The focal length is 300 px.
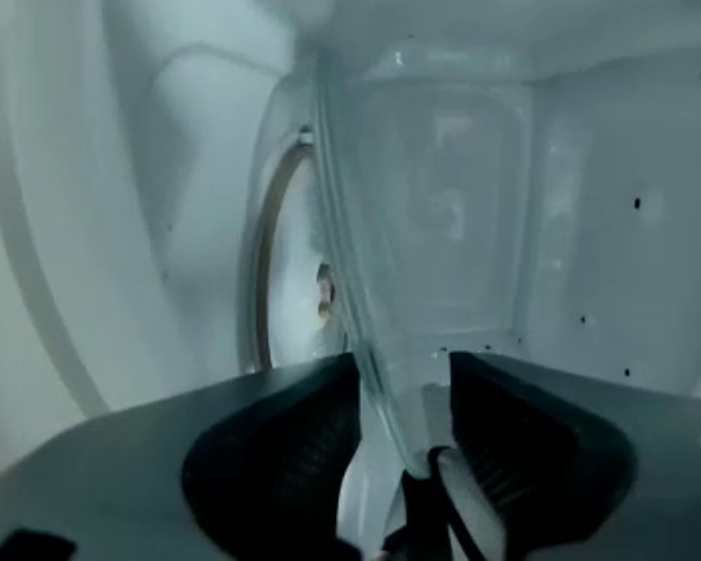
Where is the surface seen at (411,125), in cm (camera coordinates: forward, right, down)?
(19.7, 4.3, -11.3)

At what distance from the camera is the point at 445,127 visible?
19.6 cm

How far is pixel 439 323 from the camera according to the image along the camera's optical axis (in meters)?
0.290

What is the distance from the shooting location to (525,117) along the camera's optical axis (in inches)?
7.25

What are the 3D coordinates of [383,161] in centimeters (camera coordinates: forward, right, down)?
(21.0, 2.3, -8.7)

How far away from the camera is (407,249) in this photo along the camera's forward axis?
0.250 metres

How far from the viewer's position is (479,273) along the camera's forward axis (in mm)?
265

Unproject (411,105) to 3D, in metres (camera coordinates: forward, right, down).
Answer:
(0.188, 0.041, -0.125)

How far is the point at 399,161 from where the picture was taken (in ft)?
0.694

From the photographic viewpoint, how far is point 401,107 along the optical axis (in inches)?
7.47

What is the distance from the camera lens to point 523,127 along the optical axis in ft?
0.622

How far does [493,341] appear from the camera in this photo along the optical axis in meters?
0.291
